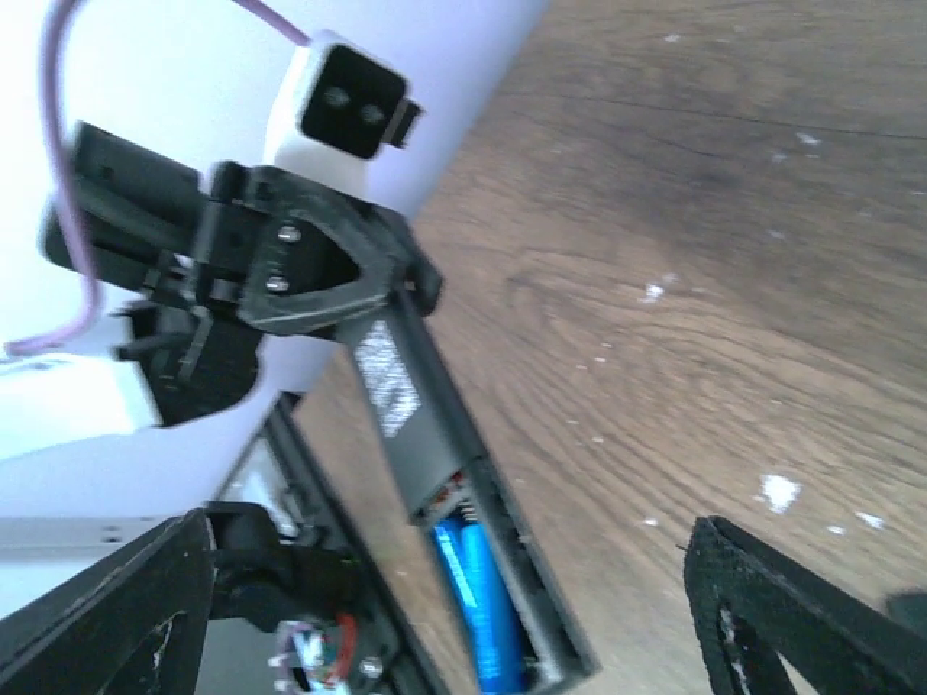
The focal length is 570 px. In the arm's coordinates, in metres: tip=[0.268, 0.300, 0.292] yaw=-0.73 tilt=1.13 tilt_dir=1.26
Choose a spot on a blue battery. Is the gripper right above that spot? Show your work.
Blue battery: at (494, 623)
Spot straight below the gripper: (837, 636)
Gap right in the picture ~ -0.032 m
Gap up in the picture ~ -0.007 m, ignoring height (the point only appears above the landing spot because of the viewpoint)
Picture right, in the arm's axes = (cos(yaw), sin(yaw)) = (cos(-0.73), sin(-0.73)) = (0.745, -0.667)
Picture up, in the arm's axes = (-sin(yaw), cos(yaw)) = (0.667, 0.745)
Move = gap right * picture right + gap up * picture up = -0.032 * (0.745, -0.667) + (-0.007) * (0.667, 0.745) = (-0.029, 0.016) m
Goal = tip + move = (0.268, 0.300) + (-0.029, 0.016) = (0.239, 0.316) m
Length of the move = sqrt((-0.029)**2 + 0.016**2) = 0.033 m
Lined up (within 0.02 m)? 0.033 >= 0.02, so no
